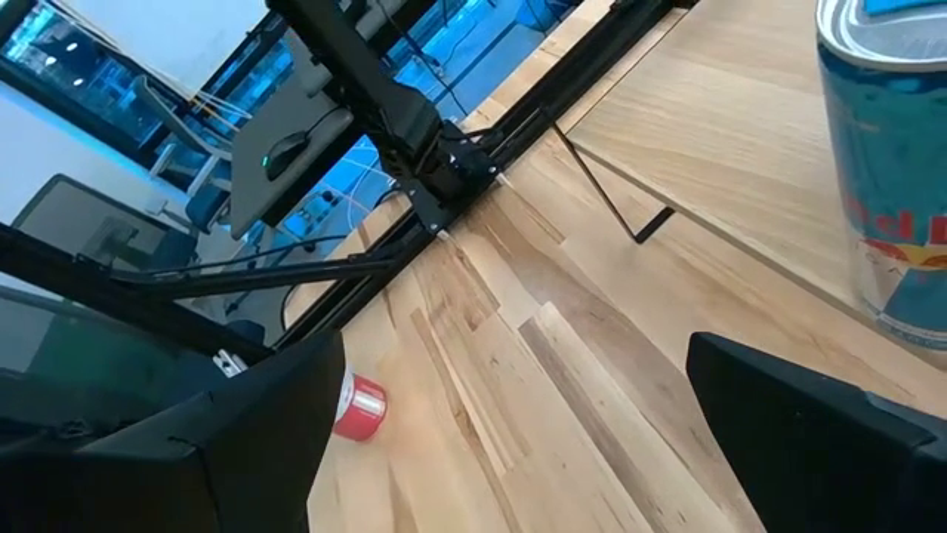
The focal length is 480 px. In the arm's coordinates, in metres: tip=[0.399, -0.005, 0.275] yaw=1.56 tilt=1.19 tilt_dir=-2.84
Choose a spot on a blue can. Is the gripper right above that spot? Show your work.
Blue can: at (888, 165)
Spot straight below the gripper: below the picture
Offset right in the picture ≈ 0.084 m
Offset up in the picture ≈ 0.033 m
Picture right, in the arm's axes = (cos(yaw), sin(yaw)) = (cos(1.56), sin(1.56)) = (0.011, 1.000)
Picture up, in the arm's axes = (-sin(yaw), cos(yaw)) = (-1.000, 0.011)
Move = offset right * picture right + offset up * picture up = 0.084 * (0.011, 1.000) + 0.033 * (-1.000, 0.011) = (-0.032, 0.084) m
Goal = tip + move = (0.399, -0.005) + (-0.032, 0.084) = (0.367, 0.079) m
Distance to move = sqrt((-0.032)^2 + 0.084^2) = 0.090 m
Lined up (within 0.02 m)? 0.090 >= 0.02, so no
